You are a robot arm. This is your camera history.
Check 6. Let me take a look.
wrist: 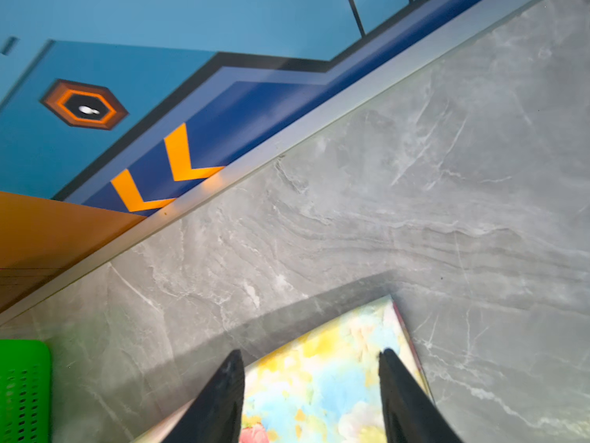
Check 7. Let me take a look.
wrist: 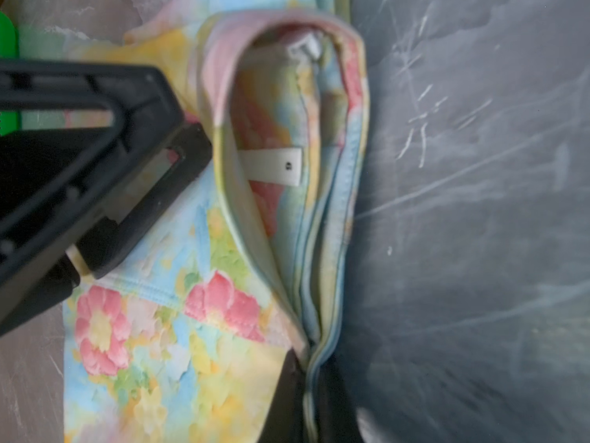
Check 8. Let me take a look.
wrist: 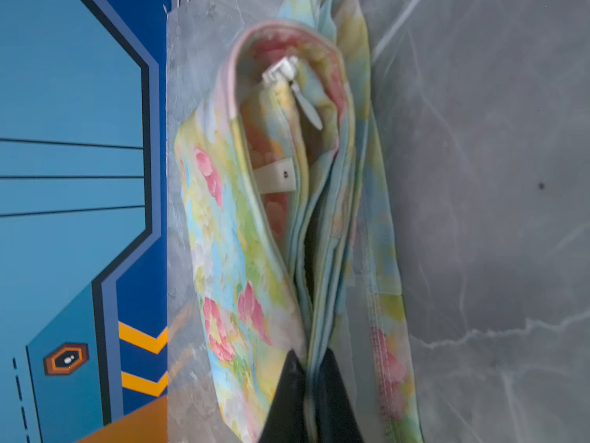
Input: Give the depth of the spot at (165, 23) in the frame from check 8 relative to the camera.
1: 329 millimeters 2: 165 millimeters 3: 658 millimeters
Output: 1
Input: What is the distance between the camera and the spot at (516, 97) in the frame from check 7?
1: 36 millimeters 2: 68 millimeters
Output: 2
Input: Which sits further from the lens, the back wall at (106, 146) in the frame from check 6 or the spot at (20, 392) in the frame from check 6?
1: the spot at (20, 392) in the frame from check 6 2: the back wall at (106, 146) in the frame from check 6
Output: 1
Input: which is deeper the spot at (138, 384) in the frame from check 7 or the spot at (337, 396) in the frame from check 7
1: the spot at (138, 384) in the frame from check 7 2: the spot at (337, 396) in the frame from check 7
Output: 1
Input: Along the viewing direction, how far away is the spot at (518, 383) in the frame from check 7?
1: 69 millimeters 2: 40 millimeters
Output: 1
